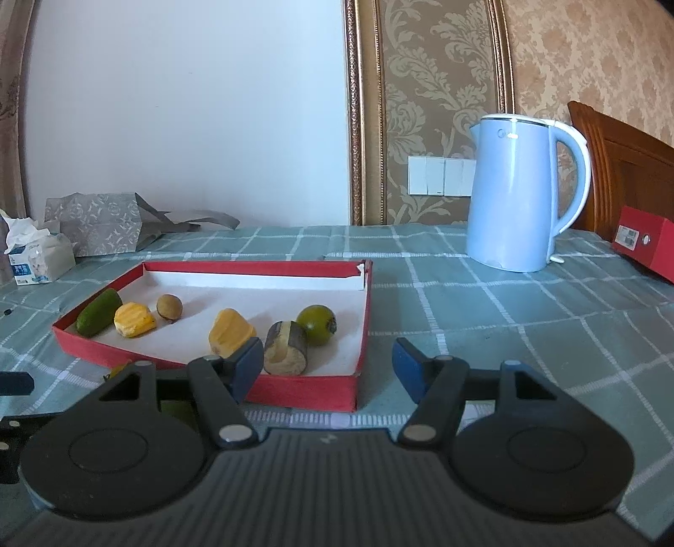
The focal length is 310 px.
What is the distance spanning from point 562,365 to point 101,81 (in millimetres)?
1226

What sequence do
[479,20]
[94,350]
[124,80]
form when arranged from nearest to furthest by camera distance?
[94,350] < [479,20] < [124,80]

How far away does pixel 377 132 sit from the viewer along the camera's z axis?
2.087ft

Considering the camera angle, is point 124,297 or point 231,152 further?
point 231,152

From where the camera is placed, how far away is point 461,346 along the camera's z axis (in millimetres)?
262

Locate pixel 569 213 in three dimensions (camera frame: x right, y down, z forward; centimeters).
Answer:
(36.4, -8.0, 36.4)

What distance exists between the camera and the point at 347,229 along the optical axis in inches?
24.48

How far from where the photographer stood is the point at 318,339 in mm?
257

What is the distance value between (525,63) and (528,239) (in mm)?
596

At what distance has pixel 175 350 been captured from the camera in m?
0.26

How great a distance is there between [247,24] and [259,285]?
716 millimetres

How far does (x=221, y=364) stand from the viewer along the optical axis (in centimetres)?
9.7

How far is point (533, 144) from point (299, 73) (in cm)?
57.7

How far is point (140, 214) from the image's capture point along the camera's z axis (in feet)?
1.71

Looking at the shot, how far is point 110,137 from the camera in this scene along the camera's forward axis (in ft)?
2.41

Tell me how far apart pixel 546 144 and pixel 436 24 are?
43.8 cm

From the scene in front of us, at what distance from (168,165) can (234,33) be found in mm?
412

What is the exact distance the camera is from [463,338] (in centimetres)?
27.2

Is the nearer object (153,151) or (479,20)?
(479,20)

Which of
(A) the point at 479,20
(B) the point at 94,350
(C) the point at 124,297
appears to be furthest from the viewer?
(A) the point at 479,20

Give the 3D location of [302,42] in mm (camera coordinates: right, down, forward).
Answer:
(-63, -568, 646)

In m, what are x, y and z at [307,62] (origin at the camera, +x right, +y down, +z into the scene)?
(-0.048, -0.513, 0.667)

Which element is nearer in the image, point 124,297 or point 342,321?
point 342,321
